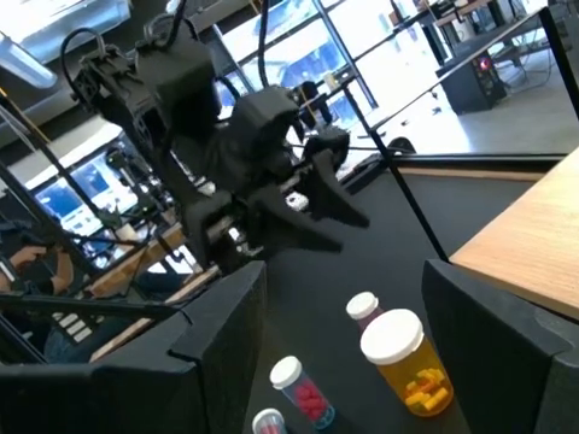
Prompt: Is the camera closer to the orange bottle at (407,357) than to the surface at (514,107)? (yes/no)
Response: yes

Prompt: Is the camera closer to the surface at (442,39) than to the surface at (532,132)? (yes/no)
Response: no

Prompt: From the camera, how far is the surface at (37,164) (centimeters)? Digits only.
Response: 353

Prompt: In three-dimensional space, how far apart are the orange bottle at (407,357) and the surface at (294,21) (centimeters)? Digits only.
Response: 374

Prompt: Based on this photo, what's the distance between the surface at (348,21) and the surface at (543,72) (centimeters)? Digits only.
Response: 172

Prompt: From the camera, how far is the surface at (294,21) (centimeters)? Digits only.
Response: 350

